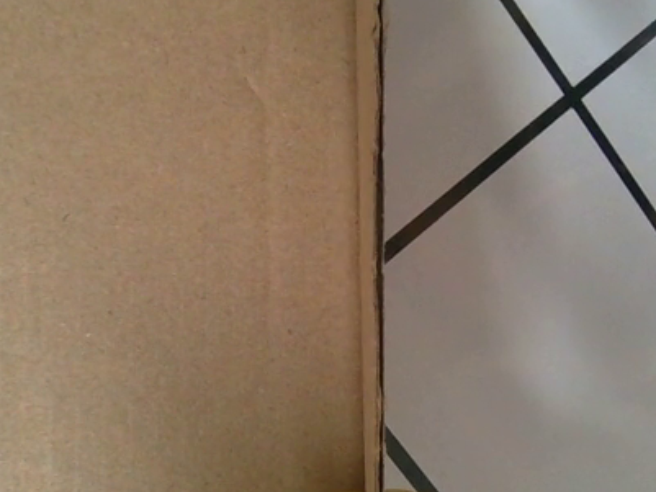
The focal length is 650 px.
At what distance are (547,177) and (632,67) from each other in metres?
0.05

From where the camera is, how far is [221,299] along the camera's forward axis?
11.8 cm

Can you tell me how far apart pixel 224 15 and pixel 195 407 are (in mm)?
75

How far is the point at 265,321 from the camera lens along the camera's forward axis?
0.385ft

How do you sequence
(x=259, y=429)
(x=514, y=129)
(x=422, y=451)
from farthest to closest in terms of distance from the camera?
(x=514, y=129) → (x=422, y=451) → (x=259, y=429)

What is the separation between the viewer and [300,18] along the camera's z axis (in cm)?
12.8

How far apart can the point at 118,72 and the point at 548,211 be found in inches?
4.28

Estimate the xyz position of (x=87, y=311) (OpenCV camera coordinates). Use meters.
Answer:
(-0.043, 0.012, 0.118)

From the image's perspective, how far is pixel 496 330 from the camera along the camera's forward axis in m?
0.16

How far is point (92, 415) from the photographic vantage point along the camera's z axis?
115 mm

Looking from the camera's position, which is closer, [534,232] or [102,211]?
[102,211]

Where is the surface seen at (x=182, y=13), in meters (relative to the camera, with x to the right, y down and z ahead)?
(-0.028, -0.045, 0.130)

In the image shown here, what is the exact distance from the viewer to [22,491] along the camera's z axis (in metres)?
0.11

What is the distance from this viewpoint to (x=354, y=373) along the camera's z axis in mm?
114

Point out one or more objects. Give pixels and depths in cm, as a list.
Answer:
- cardboard (84, 218): 12.2 cm

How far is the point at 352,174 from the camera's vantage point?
0.12m

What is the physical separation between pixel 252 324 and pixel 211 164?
31 mm

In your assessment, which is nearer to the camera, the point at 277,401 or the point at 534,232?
the point at 277,401
